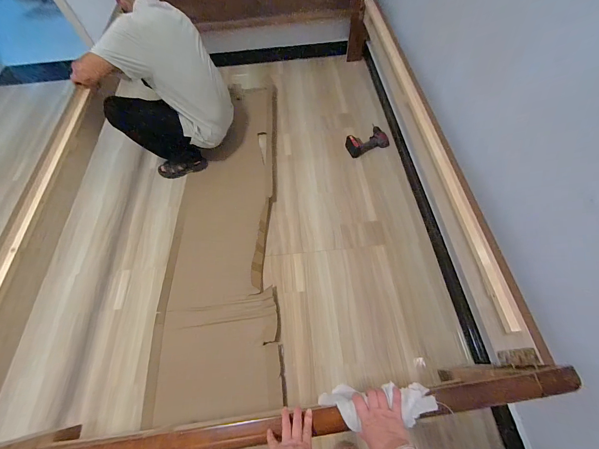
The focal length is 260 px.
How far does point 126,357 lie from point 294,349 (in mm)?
695

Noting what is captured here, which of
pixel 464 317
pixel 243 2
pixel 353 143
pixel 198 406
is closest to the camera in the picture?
pixel 198 406

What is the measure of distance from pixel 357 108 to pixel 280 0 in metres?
0.909

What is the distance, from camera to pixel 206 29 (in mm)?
1753

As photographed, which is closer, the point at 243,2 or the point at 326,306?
the point at 326,306

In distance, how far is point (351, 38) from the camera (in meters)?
2.011

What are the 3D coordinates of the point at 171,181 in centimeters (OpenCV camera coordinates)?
(-75.3, -25.3, 152.5)

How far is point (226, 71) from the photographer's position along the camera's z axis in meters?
2.013

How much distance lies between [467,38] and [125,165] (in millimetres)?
1795

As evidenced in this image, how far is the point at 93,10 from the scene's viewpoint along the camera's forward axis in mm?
1776

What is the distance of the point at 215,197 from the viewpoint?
4.686 feet

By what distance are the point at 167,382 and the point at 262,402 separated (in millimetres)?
388

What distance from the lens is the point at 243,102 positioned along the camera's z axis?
5.968 ft

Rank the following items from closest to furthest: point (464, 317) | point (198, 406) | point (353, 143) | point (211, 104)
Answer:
point (198, 406)
point (464, 317)
point (211, 104)
point (353, 143)

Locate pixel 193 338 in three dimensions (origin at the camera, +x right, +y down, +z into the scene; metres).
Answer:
(-0.441, 0.474, 1.081)

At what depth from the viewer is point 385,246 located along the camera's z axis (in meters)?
1.315

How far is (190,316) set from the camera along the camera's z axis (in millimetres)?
1124

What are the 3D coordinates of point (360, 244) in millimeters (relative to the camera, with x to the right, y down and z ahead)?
(299, 98, 1285)

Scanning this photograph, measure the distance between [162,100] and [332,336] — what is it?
4.325 ft

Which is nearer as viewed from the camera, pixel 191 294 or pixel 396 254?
pixel 191 294

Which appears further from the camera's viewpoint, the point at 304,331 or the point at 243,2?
the point at 243,2

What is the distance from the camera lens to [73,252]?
133.1 centimetres

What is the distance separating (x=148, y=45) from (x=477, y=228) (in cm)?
143.4
